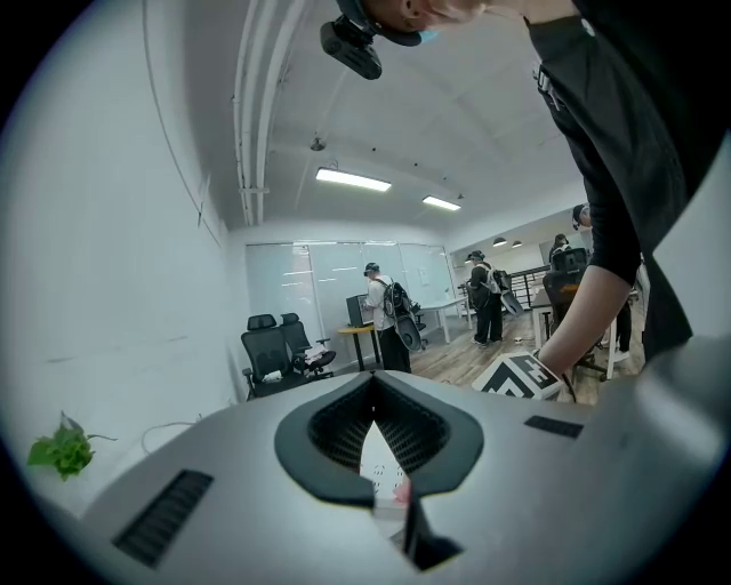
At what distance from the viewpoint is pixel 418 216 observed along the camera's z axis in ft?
15.190

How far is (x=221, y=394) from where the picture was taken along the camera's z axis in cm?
109.7

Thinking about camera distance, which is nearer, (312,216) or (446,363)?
(446,363)

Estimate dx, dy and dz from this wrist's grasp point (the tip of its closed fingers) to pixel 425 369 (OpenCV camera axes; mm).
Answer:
(832, 1112, 2222)

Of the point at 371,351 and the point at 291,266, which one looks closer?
the point at 291,266

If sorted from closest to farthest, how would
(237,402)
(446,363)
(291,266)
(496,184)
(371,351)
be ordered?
(237,402), (446,363), (291,266), (371,351), (496,184)

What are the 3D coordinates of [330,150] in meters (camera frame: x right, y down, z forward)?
(-0.595, -2.225, 2.256)

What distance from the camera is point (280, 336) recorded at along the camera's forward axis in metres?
1.958

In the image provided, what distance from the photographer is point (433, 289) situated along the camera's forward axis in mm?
4643

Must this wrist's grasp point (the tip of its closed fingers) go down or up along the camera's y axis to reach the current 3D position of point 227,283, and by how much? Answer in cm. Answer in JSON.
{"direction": "up", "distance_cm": 14.6}

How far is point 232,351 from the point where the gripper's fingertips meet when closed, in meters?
2.490

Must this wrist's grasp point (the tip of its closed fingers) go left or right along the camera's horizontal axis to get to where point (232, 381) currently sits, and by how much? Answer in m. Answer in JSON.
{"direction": "left", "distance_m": 1.524}

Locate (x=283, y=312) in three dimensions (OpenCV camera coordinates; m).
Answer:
(-1.373, 0.360, 2.627)

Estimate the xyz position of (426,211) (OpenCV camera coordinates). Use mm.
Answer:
(1650, -2226, 4496)

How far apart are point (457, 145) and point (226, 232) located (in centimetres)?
443.6

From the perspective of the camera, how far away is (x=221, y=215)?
1.830 m

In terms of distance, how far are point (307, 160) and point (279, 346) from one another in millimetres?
2345

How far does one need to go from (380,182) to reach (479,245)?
4.035 meters

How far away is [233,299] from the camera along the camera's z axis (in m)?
2.171

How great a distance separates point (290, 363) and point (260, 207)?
2.210 meters

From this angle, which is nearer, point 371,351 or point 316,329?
point 316,329

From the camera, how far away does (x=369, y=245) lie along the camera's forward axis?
3708 mm

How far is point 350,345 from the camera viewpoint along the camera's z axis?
10.322 feet

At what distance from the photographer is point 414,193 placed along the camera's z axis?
3757 mm

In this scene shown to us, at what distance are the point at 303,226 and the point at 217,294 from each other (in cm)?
191.7

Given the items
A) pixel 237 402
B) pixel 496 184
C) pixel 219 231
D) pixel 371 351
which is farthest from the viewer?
pixel 496 184

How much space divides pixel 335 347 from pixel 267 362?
1406 mm
